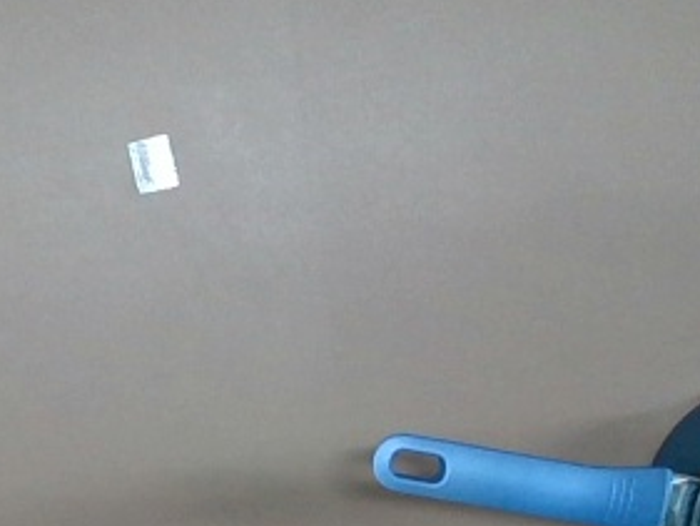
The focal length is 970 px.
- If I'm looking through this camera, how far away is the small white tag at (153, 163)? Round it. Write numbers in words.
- fifty-seven centimetres
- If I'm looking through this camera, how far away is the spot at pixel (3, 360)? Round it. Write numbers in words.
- fifty-six centimetres
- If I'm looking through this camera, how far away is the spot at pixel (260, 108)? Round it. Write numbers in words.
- fifty-eight centimetres
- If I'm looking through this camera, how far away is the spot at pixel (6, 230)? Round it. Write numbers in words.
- fifty-six centimetres
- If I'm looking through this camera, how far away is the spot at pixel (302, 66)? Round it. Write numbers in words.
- fifty-eight centimetres
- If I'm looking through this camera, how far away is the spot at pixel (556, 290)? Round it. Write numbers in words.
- sixty centimetres
